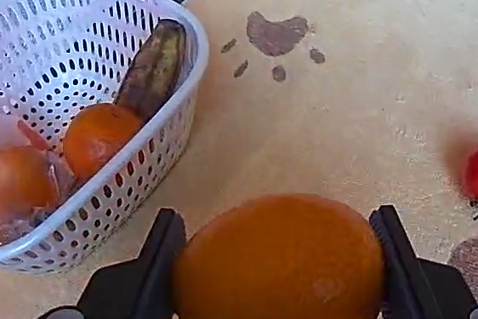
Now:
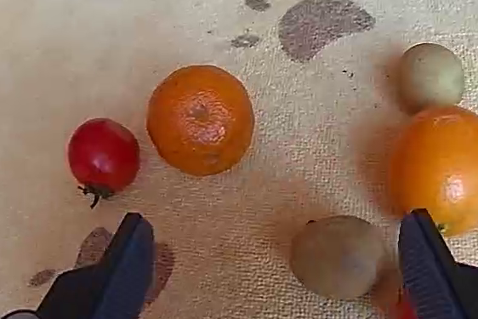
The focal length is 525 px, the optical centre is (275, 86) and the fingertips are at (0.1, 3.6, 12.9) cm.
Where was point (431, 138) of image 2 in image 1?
out of view
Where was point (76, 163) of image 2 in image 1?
[474, 177]
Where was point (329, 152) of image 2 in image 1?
out of view
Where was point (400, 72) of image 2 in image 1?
out of view
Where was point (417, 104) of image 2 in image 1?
out of view
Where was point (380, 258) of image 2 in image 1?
out of view
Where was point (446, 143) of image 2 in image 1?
out of view
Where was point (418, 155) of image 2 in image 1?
out of view
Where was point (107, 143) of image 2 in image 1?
out of view
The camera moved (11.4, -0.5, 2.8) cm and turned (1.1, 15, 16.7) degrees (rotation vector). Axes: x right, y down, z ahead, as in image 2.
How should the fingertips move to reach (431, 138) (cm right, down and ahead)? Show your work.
In image 1: out of view, so can't triangulate
Depth by eye ≈ 15.2 cm
Right of the camera ≈ 4.7 cm
Down from the camera ≈ 1.5 cm
Offset = (right, down, depth) - fingertips = (4.7, 1.5, 15.2) - (0.1, 3.6, 12.9) = (4.6, -2.1, 2.3) cm
If I closed now, would that point be between the fingertips? no
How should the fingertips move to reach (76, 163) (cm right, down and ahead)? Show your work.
In image 1: (474, 177)
Lens distortion: too large to triangulate
Depth by eye ≈ 19.2 cm
Right of the camera ≈ -7.7 cm
Down from the camera ≈ 3.0 cm
Offset = (right, down, depth) - fingertips = (-7.7, 3.0, 19.2) - (0.1, 3.6, 12.9) = (-7.8, -0.6, 6.3) cm
If I closed now, would that point be between the fingertips? no
